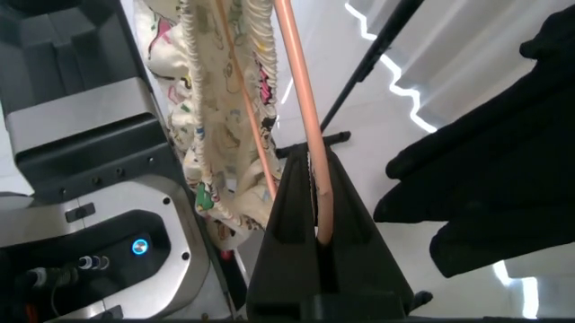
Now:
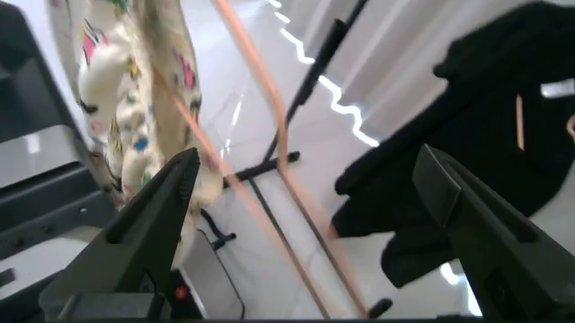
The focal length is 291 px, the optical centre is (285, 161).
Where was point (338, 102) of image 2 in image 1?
[396, 84]
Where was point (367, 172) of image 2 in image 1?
[424, 157]
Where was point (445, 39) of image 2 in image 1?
[535, 15]
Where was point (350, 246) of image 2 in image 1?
[394, 232]
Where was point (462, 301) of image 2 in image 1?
[513, 303]
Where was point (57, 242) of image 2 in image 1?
[129, 185]
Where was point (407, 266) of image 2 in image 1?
[458, 257]
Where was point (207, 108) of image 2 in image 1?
hidden
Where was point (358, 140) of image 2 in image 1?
[414, 125]
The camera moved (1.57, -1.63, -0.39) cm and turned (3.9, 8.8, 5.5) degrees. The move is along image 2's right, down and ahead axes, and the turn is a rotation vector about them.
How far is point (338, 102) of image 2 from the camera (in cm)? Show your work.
In image 1: (396, 84)
Lens distortion: small
Without the rotation = (396, 84) rotated by (-3.9, -8.8, -5.5) degrees = (340, 100)
Shift in x = 340 - 338 = 2 px, too small to triangulate
Estimated depth ≈ 160.8 cm
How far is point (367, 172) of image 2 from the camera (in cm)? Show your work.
In image 1: (424, 157)
Lens distortion: small
Without the rotation = (424, 157) rotated by (-3.9, -8.8, -5.5) degrees = (372, 166)
Shift in y = 166 - 172 = -6 px, too small to triangulate
Estimated depth ≈ 79.7 cm
